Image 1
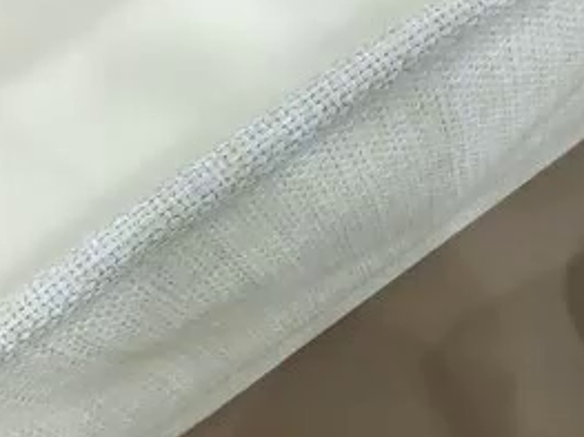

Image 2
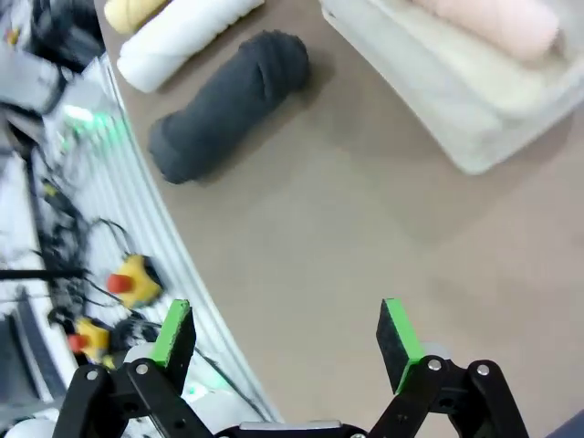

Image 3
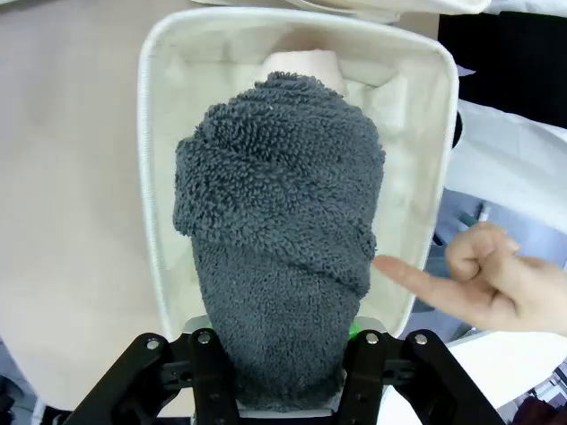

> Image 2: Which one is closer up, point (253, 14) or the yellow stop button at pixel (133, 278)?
point (253, 14)
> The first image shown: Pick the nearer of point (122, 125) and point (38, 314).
point (38, 314)
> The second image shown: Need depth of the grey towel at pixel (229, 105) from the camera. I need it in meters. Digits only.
0.322
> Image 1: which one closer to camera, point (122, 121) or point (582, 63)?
point (582, 63)
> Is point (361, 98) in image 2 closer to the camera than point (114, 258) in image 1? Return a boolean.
false
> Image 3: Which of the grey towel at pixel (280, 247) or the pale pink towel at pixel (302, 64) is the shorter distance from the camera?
grey towel
